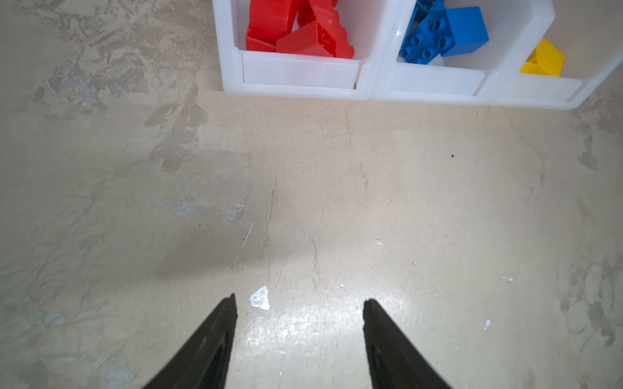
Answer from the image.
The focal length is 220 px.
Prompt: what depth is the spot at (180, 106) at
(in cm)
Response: 18.6 cm.

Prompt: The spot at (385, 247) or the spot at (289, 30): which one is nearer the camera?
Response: The spot at (289, 30).

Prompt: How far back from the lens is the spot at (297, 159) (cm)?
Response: 20.0 cm.

